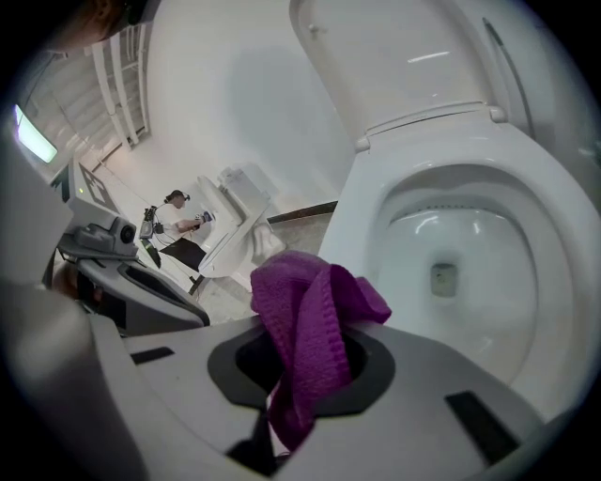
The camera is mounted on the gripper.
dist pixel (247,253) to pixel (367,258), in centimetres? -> 98.2 cm
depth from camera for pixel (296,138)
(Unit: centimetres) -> 81.2 cm
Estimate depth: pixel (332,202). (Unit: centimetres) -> 110.1 cm
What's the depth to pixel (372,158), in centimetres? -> 27.9 cm
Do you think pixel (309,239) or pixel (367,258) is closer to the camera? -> pixel (367,258)
